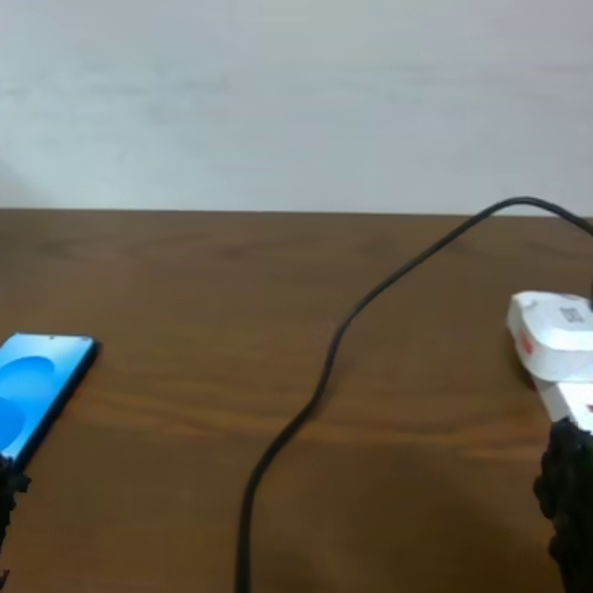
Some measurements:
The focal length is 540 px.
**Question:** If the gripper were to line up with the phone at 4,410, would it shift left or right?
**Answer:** left

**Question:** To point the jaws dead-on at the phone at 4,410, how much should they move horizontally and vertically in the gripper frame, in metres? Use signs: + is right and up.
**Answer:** -0.165, -0.140

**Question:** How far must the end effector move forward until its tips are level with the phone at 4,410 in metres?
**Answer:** 0.208

